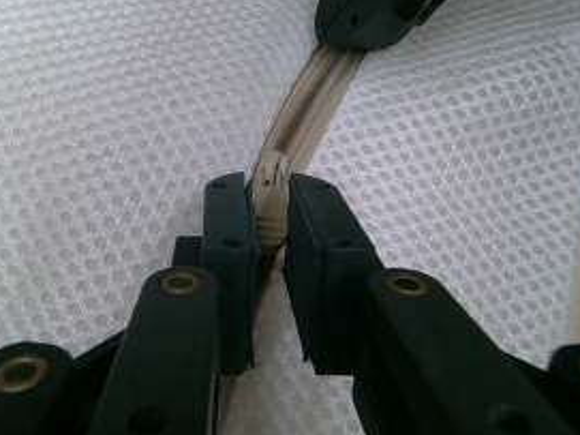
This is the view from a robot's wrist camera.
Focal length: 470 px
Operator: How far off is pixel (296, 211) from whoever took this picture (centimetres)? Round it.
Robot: 9 centimetres
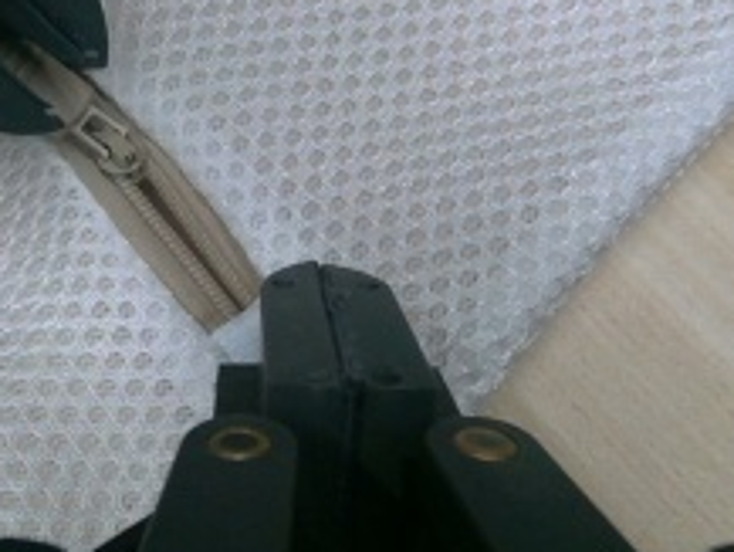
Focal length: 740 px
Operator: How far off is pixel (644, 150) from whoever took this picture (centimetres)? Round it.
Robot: 12 centimetres
